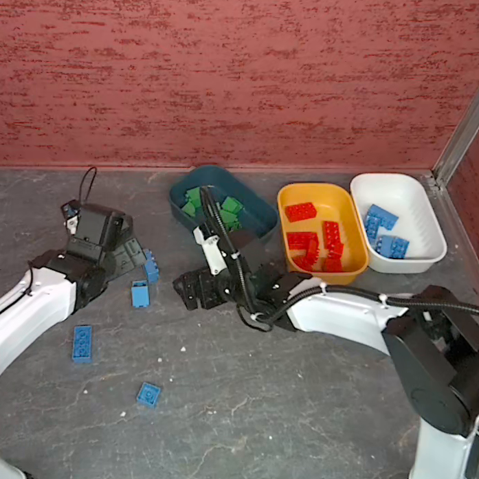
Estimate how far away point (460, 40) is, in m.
0.99
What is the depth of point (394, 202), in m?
1.16
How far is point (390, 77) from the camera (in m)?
1.06
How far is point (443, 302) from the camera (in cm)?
53.1
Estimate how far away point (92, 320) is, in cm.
98.8
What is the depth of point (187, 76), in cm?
105.2
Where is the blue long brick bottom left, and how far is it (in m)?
(148, 394), 0.875 m
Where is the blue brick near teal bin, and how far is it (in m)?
(83, 336), 0.940 m
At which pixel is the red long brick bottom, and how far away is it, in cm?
(303, 212), 112.7 cm
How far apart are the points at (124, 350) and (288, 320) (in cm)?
37.7
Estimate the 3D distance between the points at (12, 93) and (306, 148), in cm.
69.9
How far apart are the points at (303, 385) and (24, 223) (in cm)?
69.5
